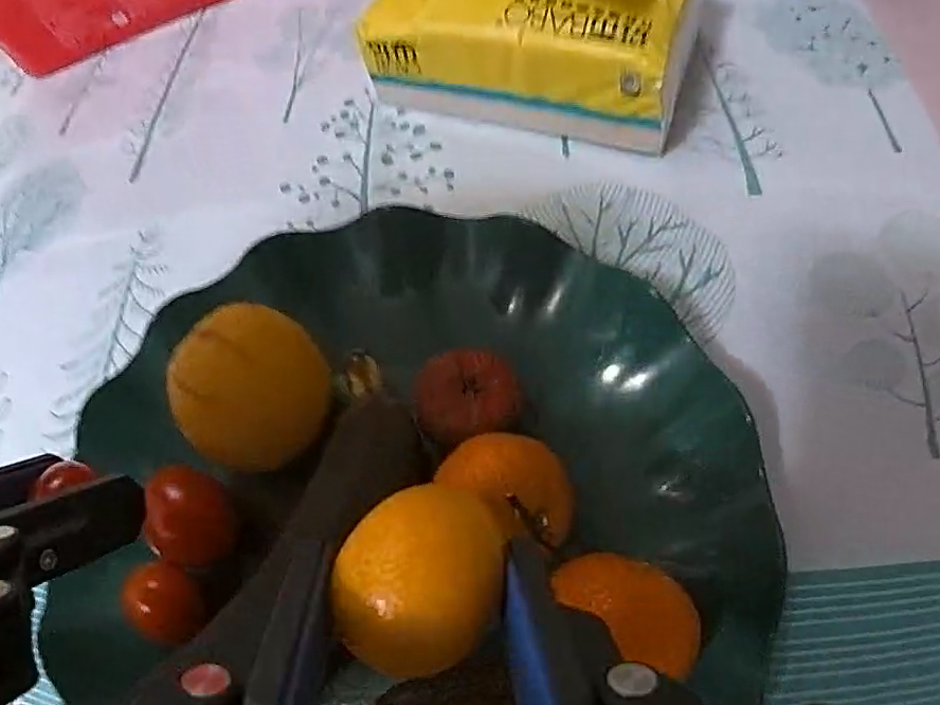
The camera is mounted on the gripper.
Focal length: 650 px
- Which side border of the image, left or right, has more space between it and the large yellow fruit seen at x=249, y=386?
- Right
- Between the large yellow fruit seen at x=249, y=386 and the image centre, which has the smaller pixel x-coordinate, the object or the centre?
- The object
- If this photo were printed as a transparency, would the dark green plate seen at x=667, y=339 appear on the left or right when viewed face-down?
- Left
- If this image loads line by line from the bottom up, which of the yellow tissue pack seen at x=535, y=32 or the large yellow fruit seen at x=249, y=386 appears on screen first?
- The large yellow fruit
